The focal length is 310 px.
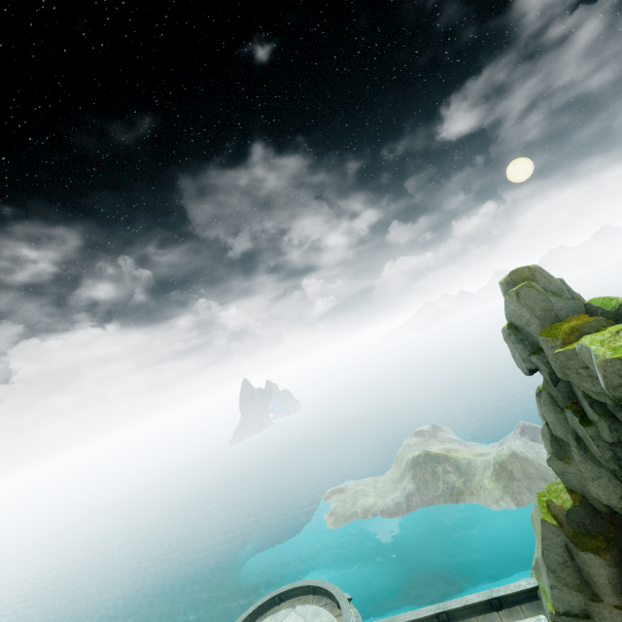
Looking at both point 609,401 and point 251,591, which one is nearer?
point 609,401

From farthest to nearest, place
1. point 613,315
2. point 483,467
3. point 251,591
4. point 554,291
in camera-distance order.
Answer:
point 251,591, point 483,467, point 554,291, point 613,315

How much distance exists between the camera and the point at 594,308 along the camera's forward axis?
15.8 metres

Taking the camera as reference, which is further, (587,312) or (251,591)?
(251,591)

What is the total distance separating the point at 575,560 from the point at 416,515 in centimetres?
4019

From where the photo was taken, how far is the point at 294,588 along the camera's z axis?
29.9m

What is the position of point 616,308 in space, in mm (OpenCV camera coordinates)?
(14566, -116, 14820)

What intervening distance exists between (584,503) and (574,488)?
84cm

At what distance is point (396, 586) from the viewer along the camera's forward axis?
44.6m

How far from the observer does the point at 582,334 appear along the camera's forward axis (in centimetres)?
1430

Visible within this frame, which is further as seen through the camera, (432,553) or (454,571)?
(432,553)

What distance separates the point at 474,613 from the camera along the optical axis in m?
21.5

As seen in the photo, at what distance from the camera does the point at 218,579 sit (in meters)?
65.9

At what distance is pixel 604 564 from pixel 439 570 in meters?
36.4

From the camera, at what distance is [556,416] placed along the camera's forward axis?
18.0 metres

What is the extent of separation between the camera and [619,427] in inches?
565

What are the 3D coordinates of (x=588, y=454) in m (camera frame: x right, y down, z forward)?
(15.14, 7.82, 16.97)

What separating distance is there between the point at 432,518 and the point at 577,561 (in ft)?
129

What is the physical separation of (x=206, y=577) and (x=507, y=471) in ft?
221

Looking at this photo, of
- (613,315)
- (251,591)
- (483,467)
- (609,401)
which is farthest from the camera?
(251,591)

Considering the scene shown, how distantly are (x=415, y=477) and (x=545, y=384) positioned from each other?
47725 mm

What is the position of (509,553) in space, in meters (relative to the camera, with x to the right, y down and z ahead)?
(26.30, 32.09, 41.16)

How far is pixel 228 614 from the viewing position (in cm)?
5591
